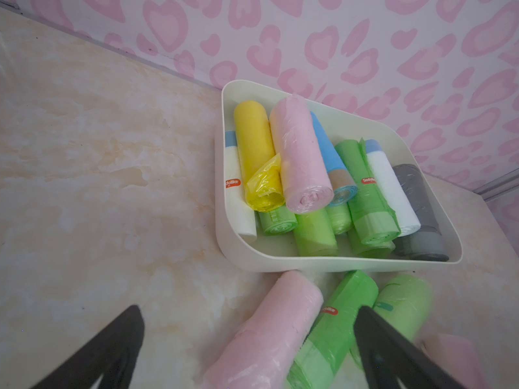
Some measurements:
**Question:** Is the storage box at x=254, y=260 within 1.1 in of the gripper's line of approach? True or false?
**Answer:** false

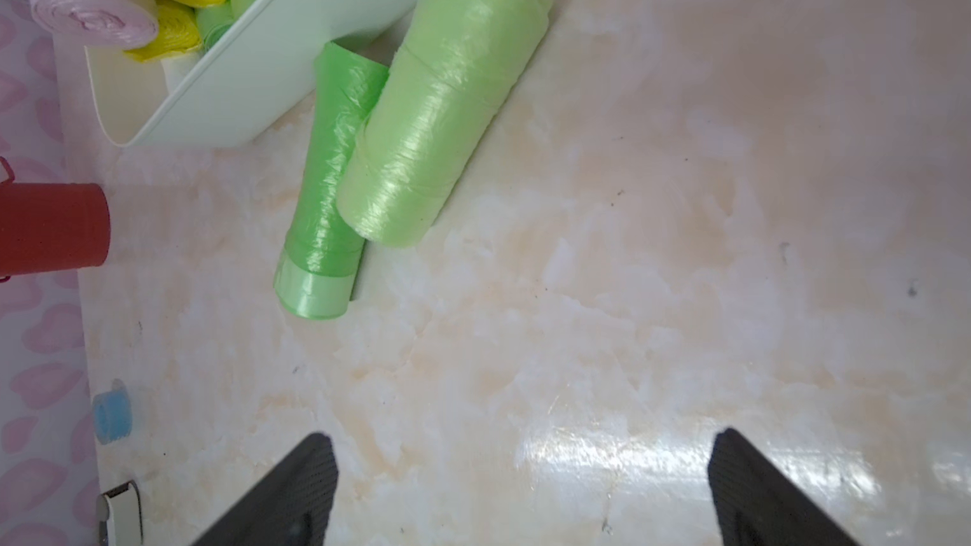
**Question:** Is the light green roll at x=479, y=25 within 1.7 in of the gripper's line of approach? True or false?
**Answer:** false

